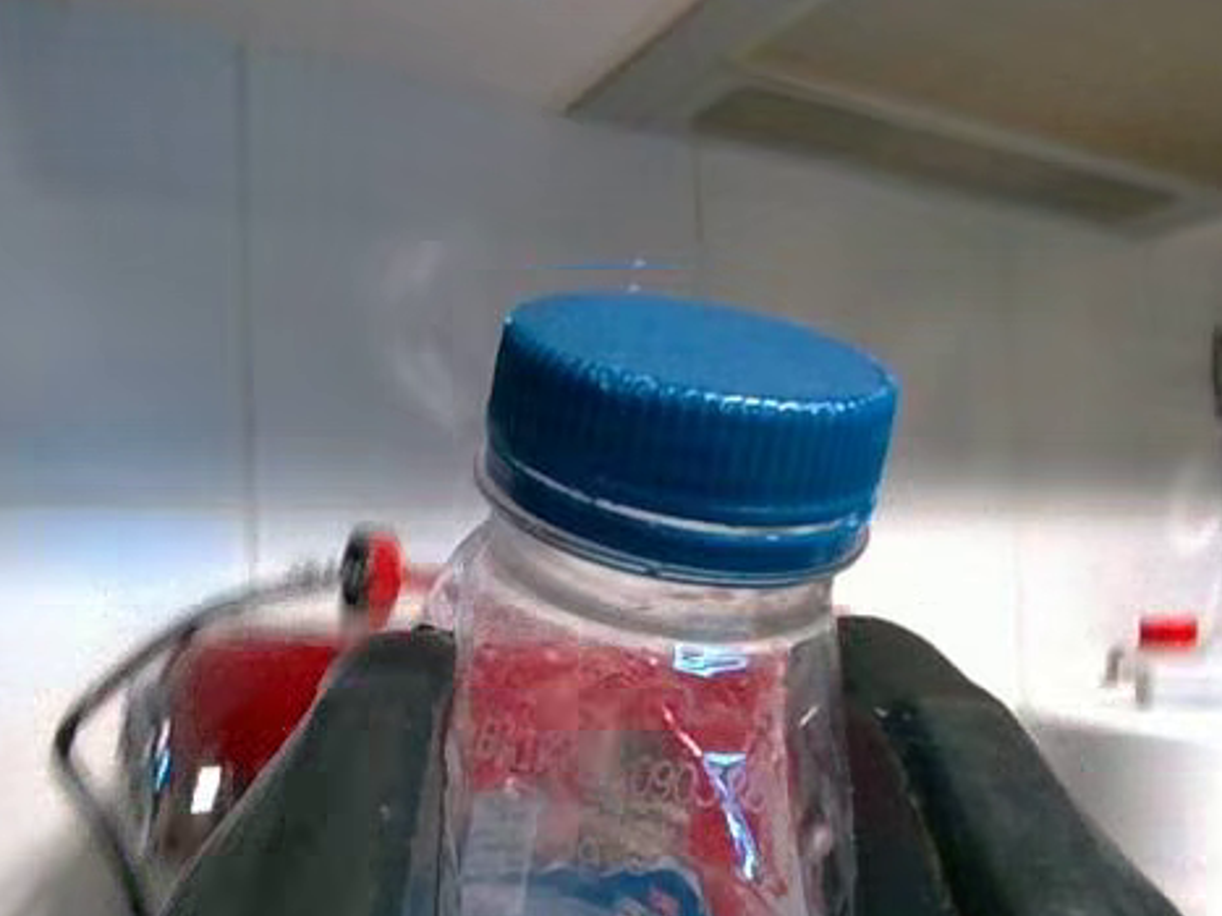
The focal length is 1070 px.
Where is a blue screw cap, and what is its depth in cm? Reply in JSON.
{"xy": [686, 435], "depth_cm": 6.6}
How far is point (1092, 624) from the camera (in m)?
0.795
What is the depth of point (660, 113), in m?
0.560
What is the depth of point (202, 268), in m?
0.439
